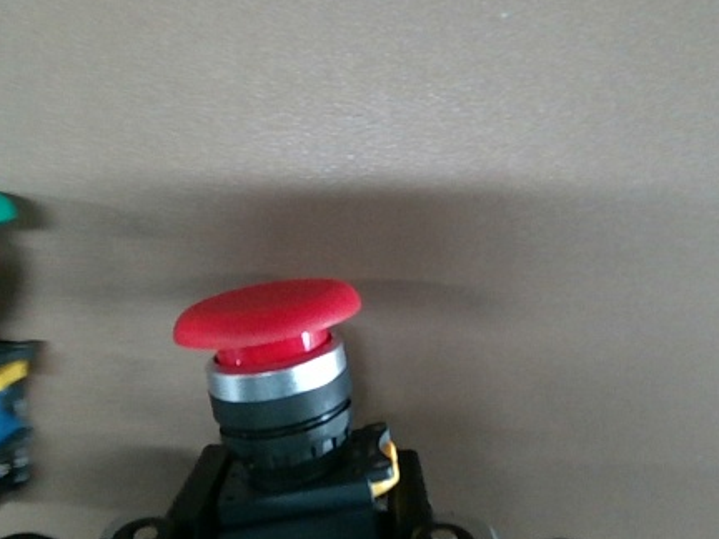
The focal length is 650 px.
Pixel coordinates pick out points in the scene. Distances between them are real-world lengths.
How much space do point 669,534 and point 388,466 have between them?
8.3cm

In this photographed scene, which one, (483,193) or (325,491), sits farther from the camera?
(483,193)

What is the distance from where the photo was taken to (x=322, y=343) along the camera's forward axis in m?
0.132

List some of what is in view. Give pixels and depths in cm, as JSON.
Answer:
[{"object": "red button", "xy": [270, 315], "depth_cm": 12.6}]

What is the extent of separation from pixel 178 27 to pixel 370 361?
93 millimetres

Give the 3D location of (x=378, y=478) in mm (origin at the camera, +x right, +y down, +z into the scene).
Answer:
(4, 42, 131)

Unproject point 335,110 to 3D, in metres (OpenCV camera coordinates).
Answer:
(-0.006, -0.038, 0.152)

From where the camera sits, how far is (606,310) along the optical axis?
0.512 feet

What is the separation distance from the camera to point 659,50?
0.483 ft

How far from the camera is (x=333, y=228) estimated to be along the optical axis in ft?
0.511

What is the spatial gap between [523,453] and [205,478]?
0.077 meters

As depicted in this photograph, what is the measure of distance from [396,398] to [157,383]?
60 millimetres

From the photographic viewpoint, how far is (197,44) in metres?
0.151

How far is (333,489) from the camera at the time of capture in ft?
0.419

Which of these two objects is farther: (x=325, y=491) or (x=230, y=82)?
(x=230, y=82)

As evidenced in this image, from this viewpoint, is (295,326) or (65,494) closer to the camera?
(295,326)

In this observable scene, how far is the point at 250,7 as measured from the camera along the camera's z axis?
14.9 centimetres

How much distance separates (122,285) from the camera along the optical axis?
0.160 m
